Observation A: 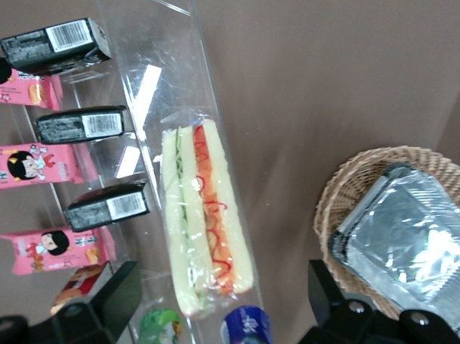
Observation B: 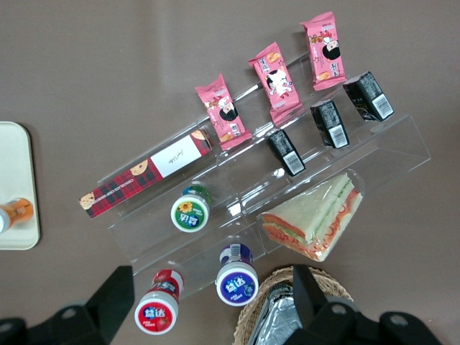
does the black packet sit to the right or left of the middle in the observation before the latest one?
Left
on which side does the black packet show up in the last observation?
Right
